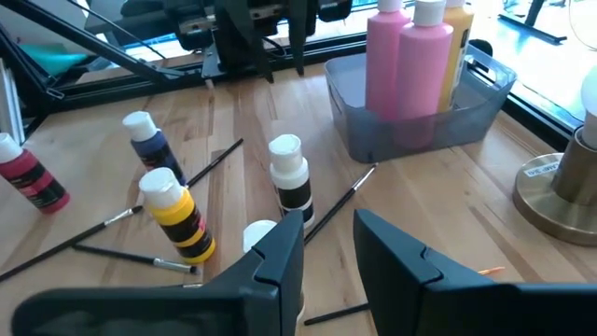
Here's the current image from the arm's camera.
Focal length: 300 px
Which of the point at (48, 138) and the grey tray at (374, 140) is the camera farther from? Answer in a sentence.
Of the point at (48, 138) and the grey tray at (374, 140), the one sitting further away is the point at (48, 138).

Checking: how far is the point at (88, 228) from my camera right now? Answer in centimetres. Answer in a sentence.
From where the picture was taken, the point at (88, 228) is about 33.6 cm away.

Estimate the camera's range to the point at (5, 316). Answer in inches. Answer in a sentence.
Measured from the camera, the point at (5, 316) is 10.6 in away.

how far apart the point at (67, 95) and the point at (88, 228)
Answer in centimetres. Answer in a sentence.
In the real scene, the point at (67, 95) and the point at (88, 228) are separated by 38.8 cm, point to point.

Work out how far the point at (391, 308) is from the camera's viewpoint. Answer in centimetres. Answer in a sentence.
The distance between the lens and the point at (391, 308) is 7.3 cm.

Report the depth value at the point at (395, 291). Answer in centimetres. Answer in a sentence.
Relative to the camera, the point at (395, 291) sits at a depth of 7.0 cm.

